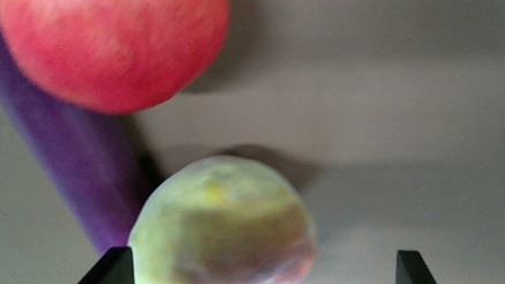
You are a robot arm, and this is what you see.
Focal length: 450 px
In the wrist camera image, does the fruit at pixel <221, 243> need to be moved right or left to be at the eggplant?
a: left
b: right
a
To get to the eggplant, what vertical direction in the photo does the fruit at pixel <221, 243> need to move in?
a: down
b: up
b
